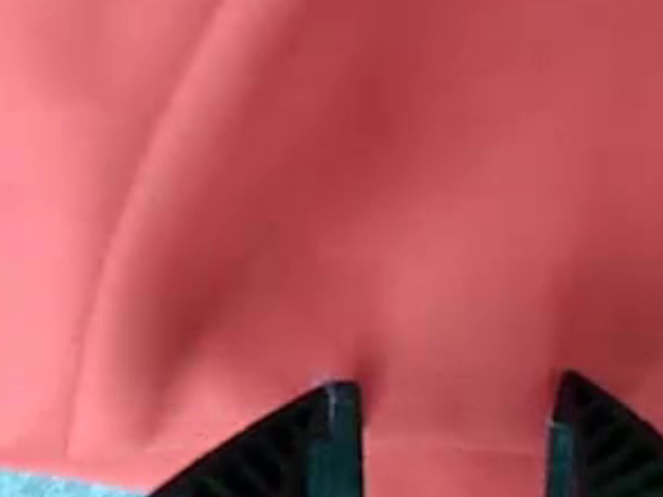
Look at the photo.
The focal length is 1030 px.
Question: distance camera the spot at 659,42
A rough figure will do.
Answer: roughly 11 centimetres

Question: Guess how far the spot at 165,311 is from the lens. A rough figure will do.
Answer: roughly 13 centimetres

Question: Determine whether the spot at 101,14 is located at a distance greater than 20 centimetres from the camera.
Answer: no

Question: From the camera, how far is the spot at 374,149? A rough figure will do.
Answer: roughly 12 centimetres

Question: In this picture, how far from the camera is the spot at 14,297? A rough figure will do.
Answer: roughly 13 centimetres

Question: distance camera the spot at 609,90
A rough figure will do.
Answer: roughly 12 centimetres

